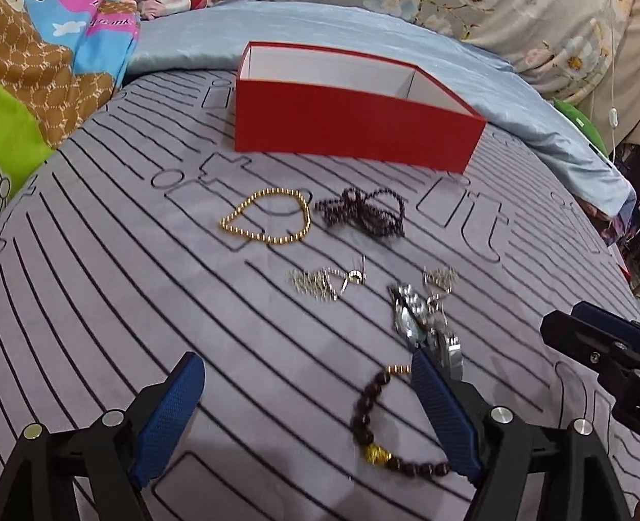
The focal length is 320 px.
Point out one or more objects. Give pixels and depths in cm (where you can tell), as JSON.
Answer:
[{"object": "open box", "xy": [351, 124], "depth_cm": 24.2}, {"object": "silver watch", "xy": [413, 323], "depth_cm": 16.7}, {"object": "gold bead chain", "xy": [267, 221]}, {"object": "lilac striped sheet", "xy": [101, 292], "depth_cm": 14.5}, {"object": "dark bead bracelet", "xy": [382, 426]}, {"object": "tangled dark bead strand", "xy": [364, 213]}]

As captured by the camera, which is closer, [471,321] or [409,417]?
[409,417]

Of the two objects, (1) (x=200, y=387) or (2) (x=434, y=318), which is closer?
(1) (x=200, y=387)

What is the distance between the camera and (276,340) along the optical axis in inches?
5.98

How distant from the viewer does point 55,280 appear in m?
0.141

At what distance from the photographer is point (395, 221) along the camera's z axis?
0.210m

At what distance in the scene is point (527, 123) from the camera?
456 mm

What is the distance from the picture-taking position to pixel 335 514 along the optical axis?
101 mm

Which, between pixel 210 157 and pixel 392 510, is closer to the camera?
pixel 392 510

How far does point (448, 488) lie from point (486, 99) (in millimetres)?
583

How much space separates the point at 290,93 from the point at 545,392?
0.278 m

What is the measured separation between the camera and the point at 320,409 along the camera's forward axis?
0.436 ft

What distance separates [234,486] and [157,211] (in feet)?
0.564

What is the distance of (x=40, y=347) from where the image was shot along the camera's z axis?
11.4 cm

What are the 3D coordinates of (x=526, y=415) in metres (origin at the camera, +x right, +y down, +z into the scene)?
(0.125, 0.091, 0.141)

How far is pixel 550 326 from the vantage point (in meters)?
0.128

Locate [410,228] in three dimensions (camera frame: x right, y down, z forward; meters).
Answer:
(0.066, -0.024, 0.224)

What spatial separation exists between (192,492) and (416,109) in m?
0.294
